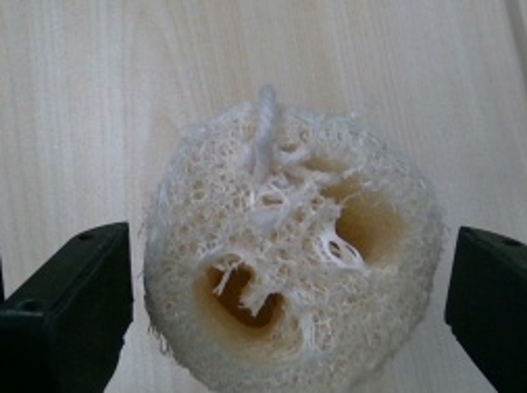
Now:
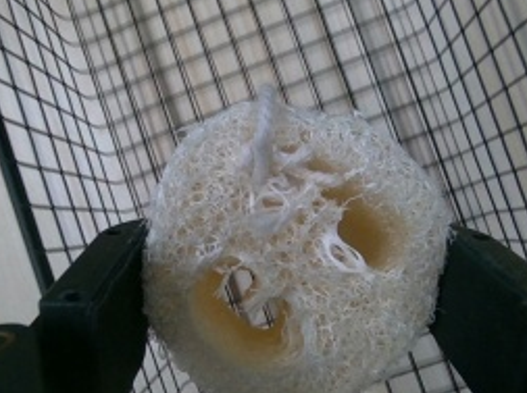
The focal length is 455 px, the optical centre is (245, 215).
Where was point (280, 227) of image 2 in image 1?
moved
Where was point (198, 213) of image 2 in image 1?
moved
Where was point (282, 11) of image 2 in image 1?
out of view
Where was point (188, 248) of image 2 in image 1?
moved
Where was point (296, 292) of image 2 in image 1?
moved
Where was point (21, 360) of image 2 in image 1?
on the gripper
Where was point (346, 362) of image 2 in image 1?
moved
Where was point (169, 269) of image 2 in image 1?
moved
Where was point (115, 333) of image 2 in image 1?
on the gripper
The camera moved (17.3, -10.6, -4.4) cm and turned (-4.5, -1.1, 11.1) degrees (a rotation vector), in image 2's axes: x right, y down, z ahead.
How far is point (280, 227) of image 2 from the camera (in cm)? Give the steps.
Match in image 1: it moved, so can't triangulate
Estimated depth ≈ 8.1 cm
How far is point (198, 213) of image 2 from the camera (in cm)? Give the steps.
Match in image 1: it moved, so can't triangulate
Estimated depth ≈ 8.1 cm
